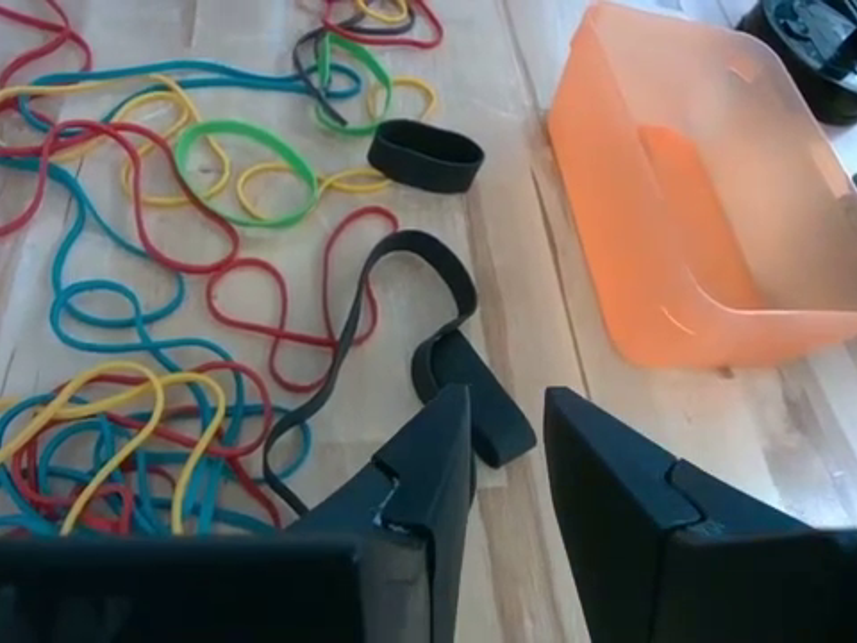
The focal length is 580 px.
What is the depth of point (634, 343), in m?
0.26
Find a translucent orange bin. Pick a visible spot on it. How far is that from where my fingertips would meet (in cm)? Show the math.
Where the fingertips would meet: pixel (521, 417), depth ≈ 10.9 cm
Translucent orange bin: pixel (747, 270), depth ≈ 33.2 cm
Forward = object depth − fingertip depth = 33.2 − 10.9 = 22.3 cm
Right of the fingertips ≈ 15.1 cm
Down from the fingertips ≈ -4.6 cm
Straight-line distance = √(forward² + right² + down²) = √(22.3² + 15.1² + (-4.6)²) = 27.3 cm
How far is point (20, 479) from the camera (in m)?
0.17
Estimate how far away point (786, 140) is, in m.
0.32
